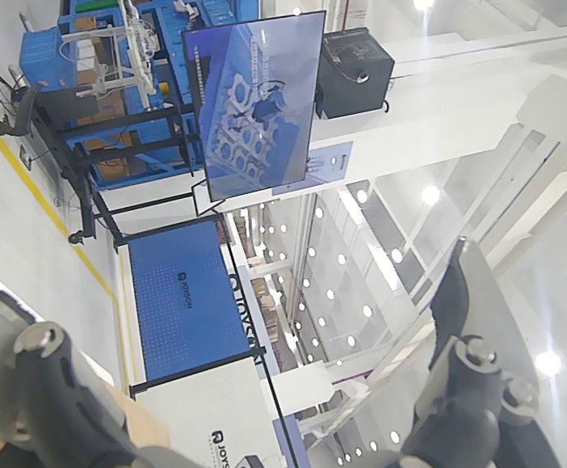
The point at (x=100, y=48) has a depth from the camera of 336 cm.
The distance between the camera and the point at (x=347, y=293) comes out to 745 cm.
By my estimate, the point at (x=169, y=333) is 337 cm from the camera.
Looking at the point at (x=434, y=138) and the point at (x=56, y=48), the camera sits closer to the point at (x=56, y=48).
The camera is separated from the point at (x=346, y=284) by 744 cm.
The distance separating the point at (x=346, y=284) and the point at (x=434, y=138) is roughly 404 cm.
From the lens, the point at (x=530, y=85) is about 388 cm away.
